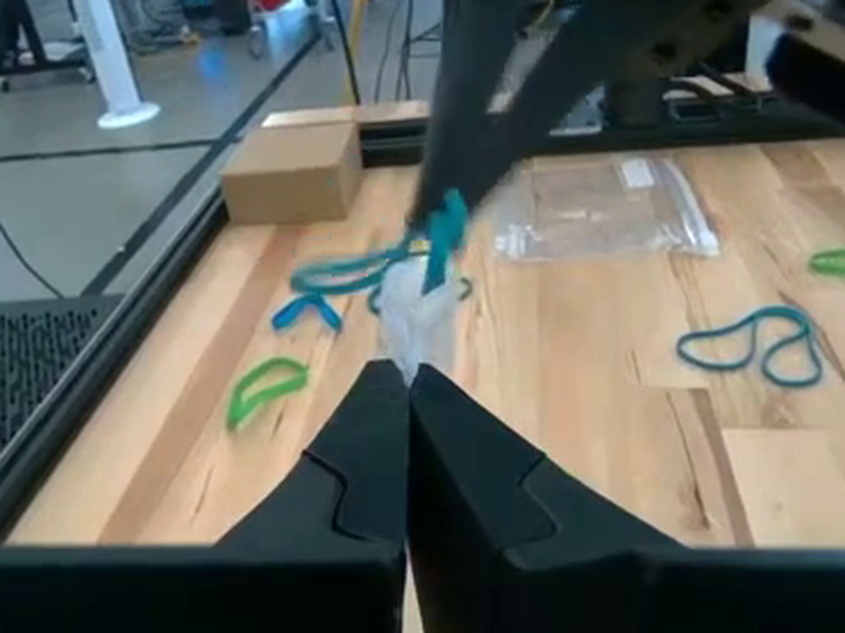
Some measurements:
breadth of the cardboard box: 4.8 in
